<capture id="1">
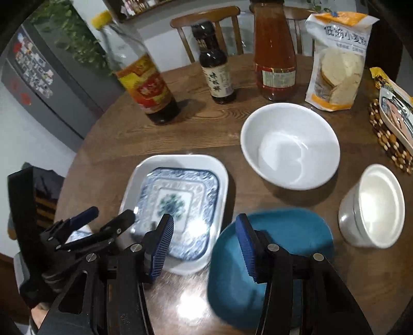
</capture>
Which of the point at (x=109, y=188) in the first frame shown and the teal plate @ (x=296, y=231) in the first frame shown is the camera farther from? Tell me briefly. The point at (x=109, y=188) in the first frame shown.
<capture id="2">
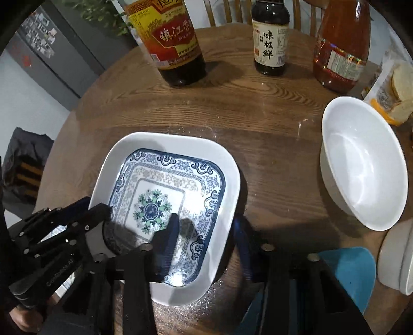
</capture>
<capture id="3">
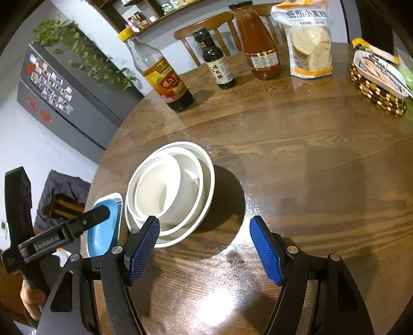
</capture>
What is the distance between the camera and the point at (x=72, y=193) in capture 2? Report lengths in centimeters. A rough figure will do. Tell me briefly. Estimated at 19 centimetres.
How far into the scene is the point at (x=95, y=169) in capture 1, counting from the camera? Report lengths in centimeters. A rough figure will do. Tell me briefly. Maybe 31 centimetres.
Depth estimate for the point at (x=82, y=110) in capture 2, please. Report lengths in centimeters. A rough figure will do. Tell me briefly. Estimated at 26 centimetres.
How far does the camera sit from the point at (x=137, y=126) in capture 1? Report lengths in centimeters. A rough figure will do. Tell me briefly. I'd say 32 centimetres.
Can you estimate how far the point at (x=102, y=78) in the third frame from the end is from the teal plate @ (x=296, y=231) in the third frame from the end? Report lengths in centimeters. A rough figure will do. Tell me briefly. The distance is about 137 centimetres.
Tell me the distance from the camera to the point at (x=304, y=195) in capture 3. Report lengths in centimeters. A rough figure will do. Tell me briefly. I'd estimate 16 centimetres.
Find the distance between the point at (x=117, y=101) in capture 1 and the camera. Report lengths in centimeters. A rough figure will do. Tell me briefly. The point at (x=117, y=101) in capture 1 sits about 44 centimetres away.
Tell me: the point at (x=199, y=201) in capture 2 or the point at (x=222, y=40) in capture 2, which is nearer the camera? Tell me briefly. The point at (x=199, y=201) in capture 2 is the nearer one.
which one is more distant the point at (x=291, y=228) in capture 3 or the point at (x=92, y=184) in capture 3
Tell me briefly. The point at (x=92, y=184) in capture 3, by depth.
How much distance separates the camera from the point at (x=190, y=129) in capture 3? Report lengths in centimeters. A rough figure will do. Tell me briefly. Estimated at 31 centimetres.
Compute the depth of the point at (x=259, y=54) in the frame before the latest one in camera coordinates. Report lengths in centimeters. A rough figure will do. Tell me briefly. Roughly 15 centimetres from the viewpoint.
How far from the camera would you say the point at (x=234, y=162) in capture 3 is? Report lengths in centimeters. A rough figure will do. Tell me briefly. 23 centimetres, roughly.
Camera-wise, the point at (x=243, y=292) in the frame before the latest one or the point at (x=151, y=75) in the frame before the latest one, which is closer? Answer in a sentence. The nearer one is the point at (x=243, y=292) in the frame before the latest one.
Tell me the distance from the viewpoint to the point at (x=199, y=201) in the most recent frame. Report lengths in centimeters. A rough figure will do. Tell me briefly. Depth: 16 centimetres.
